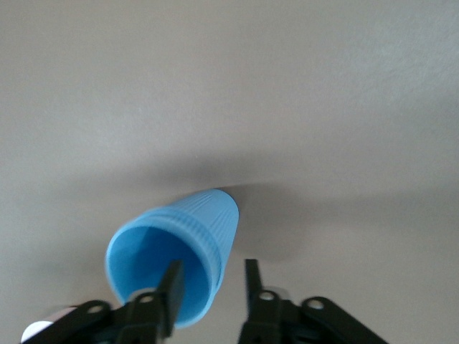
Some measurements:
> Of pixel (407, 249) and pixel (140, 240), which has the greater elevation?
pixel (140, 240)
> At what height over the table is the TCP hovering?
13.4 cm
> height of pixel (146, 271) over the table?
11.6 cm
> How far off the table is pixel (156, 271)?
10.8 cm
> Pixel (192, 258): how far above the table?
8.3 cm
